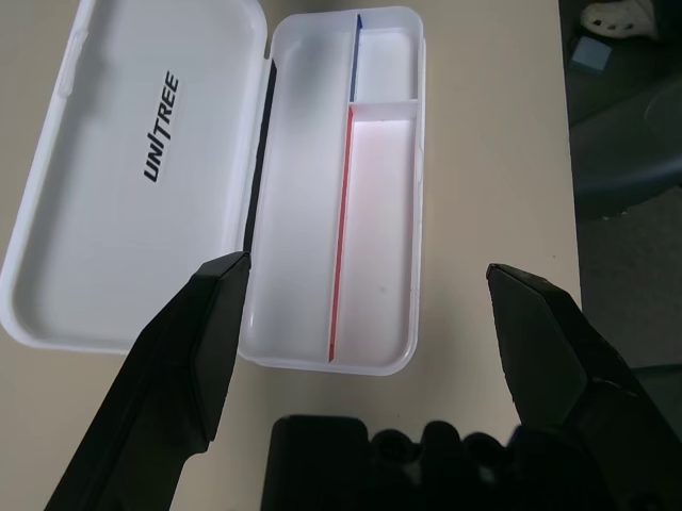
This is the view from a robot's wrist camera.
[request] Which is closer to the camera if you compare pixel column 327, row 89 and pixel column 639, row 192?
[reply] Pixel column 327, row 89.
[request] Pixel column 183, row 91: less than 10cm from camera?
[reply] No.
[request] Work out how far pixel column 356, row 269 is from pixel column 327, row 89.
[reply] Approximately 10.6cm.
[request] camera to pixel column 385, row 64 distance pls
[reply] Approximately 23.6cm.
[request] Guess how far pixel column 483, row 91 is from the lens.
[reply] Approximately 22.4cm.
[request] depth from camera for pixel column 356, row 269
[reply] Approximately 20.6cm.
